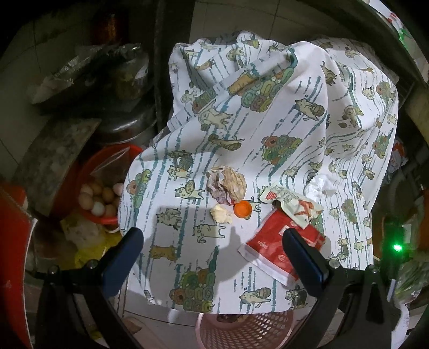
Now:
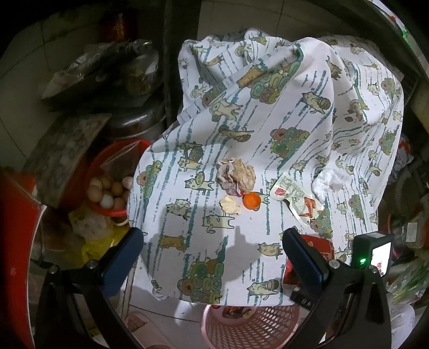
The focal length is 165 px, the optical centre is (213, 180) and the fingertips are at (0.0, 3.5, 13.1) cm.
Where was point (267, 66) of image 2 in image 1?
[259, 72]
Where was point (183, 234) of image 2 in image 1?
[174, 244]
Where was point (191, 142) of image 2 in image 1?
[181, 151]
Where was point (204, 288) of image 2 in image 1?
[196, 298]
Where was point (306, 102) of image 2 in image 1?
[299, 109]
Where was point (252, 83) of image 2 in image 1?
[243, 90]
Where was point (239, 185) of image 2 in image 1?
[230, 194]
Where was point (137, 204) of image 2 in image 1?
[128, 213]
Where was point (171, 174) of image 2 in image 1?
[161, 182]
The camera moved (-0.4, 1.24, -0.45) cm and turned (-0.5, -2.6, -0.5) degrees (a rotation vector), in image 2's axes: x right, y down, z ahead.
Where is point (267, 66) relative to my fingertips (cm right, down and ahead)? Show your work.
Same point in image 1: (259, 72)
Lens distortion: too large to triangulate
Depth by eye ≈ 15.6 cm
Right of the camera ≈ 6.6 cm
Down from the camera ≈ -13.9 cm
Offset = (right, down, depth) - fingertips = (6.6, -13.9, 15.6) - (0.0, 3.5, 13.1) = (6.6, -17.4, 2.5) cm
Is that point where the fingertips would close? no
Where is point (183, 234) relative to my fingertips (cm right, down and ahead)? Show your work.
Same point in image 1: (174, 244)
Lens distortion: small
Without the rotation = (174, 244) rotated by (0.5, 2.6, 0.5) degrees = (181, 241)
Disparity in y = 241 - 234 = 7 px, too small to triangulate
Depth by eye ≈ 24.2 cm
Right of the camera ≈ -4.6 cm
Down from the camera ≈ 8.3 cm
Offset = (right, down, depth) - fingertips = (-4.6, 8.3, 24.2) - (0.0, 3.5, 13.1) = (-4.6, 4.8, 11.1) cm
Is that point where the fingertips would close? no
